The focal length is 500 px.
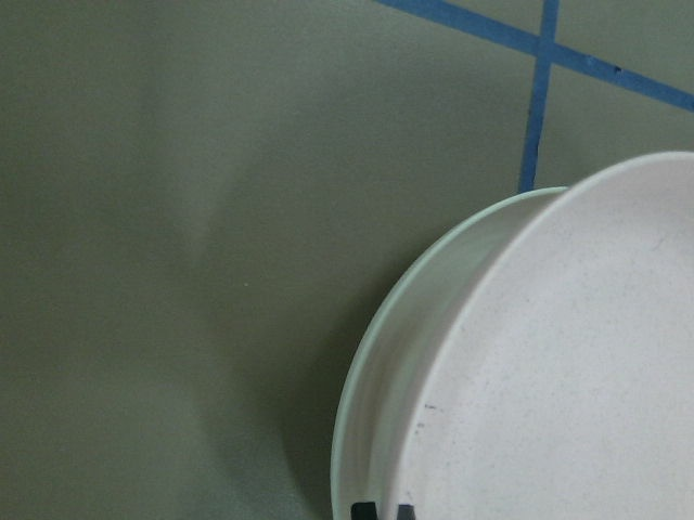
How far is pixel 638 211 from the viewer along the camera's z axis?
0.199m

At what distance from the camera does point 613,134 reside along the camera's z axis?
0.876 feet

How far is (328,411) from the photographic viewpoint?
0.216m

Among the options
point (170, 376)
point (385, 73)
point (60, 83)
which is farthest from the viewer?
point (385, 73)

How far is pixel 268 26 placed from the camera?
7.44 inches

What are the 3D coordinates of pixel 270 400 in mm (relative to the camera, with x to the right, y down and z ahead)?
(-31, 56, 205)

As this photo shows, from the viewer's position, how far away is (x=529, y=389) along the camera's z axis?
19.5cm

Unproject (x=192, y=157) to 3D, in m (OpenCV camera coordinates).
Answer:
(-0.056, -0.038, 0.183)

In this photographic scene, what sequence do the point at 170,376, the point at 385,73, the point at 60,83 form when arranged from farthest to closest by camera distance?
the point at 385,73 > the point at 170,376 > the point at 60,83

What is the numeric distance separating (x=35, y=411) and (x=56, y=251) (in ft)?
0.181

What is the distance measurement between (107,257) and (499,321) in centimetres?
14.4

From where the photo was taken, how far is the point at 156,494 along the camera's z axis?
191mm

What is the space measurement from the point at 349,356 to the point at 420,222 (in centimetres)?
6.7

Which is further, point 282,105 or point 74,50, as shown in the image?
point 282,105

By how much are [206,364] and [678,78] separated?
0.295 metres

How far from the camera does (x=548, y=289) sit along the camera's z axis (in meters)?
0.197

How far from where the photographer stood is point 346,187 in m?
0.209

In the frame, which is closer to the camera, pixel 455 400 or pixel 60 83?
pixel 60 83

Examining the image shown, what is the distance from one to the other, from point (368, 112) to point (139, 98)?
3.46 inches

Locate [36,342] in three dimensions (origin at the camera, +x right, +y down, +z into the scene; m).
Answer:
(-0.105, 0.027, 0.169)

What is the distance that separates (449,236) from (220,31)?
0.123 m

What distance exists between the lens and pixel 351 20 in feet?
0.663
